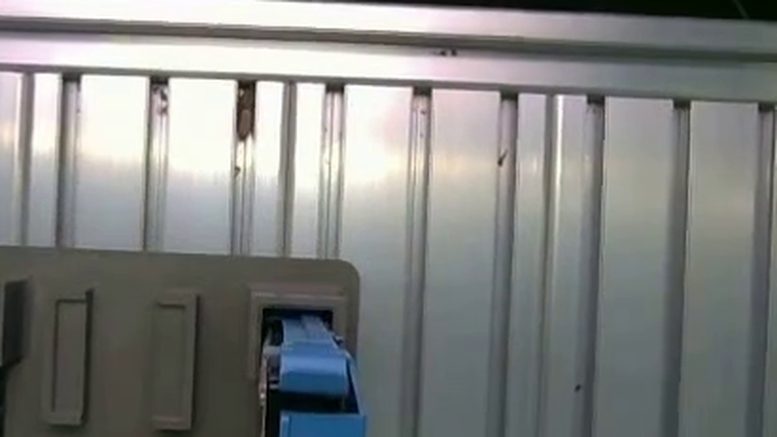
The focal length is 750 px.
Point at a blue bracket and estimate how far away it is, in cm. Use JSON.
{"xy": [322, 434], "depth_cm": 18.1}
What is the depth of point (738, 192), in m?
0.34
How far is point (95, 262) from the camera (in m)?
0.33
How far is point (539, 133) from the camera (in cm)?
34.2
